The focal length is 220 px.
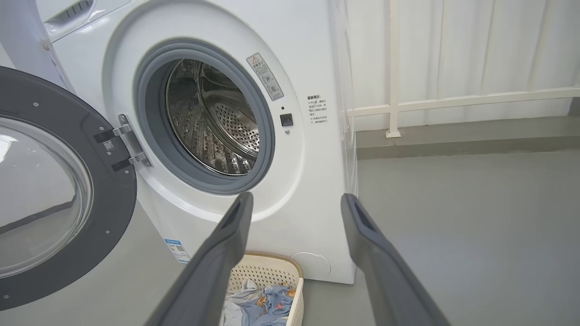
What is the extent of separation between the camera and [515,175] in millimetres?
816

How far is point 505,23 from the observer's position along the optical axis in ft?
2.659

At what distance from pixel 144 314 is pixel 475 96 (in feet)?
4.751

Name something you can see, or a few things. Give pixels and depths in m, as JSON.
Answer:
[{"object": "machine", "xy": [313, 180], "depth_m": 0.427}, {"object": "white railing", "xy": [453, 99], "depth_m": 0.970}]

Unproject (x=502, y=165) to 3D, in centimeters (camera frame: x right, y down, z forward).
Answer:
(88.5, 0.5, 88.8)

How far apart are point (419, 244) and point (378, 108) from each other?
658 millimetres

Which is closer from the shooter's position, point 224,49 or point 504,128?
point 224,49

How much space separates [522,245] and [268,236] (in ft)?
2.208

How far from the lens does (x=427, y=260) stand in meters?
0.594

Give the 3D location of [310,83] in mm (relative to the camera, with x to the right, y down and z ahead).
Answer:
(33, -122, 340)

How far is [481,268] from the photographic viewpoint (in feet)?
1.764

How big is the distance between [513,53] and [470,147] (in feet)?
1.341

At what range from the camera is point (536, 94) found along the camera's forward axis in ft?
2.830

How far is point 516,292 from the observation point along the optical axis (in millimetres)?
470

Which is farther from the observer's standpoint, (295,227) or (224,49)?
(295,227)

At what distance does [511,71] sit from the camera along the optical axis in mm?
879

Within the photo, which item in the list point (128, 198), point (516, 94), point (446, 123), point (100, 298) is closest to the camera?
point (128, 198)

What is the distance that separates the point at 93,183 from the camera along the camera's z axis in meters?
0.460
